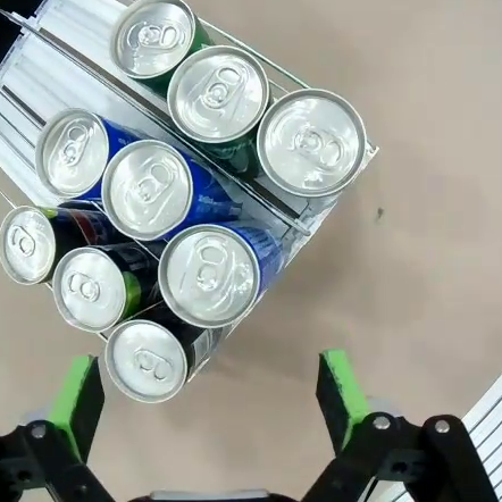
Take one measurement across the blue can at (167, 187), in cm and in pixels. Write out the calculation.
Real size ≈ 4.9 cm
Edge pixels: (154, 139), (179, 230)
Size in pixels = √((179 − 154)² + (230 − 139)²) = 94 px
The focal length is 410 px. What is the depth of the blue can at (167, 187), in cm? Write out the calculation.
Distance from the camera = focal length × real size ÷ size in pixels = 410 × 4.9 ÷ 94 = 21.4 cm
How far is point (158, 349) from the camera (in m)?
0.227
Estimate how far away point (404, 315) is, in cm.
30.7
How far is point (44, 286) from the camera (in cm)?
39.4
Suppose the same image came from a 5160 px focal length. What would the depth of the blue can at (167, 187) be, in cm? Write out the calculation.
Distance from the camera = focal length × real size ÷ size in pixels = 5160 × 4.9 ÷ 94 = 269.0 cm
